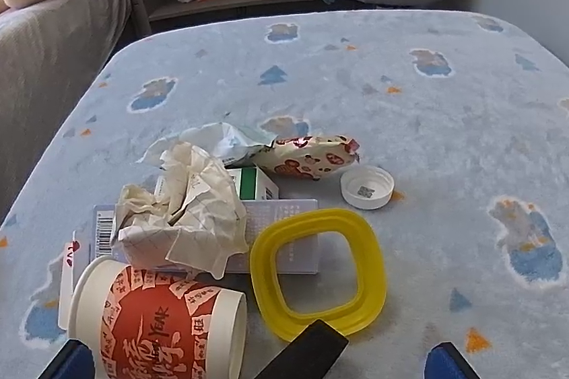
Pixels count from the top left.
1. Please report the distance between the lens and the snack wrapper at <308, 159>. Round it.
Looks like 12 inches.
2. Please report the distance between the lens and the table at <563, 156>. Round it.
Looks like 12 inches.
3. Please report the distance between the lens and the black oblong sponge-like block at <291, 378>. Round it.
Looks like 7 inches.
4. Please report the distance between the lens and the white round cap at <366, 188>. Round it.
Looks like 12 inches.
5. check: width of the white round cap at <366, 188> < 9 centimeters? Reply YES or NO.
YES
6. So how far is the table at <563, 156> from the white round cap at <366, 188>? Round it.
Approximately 8 inches.
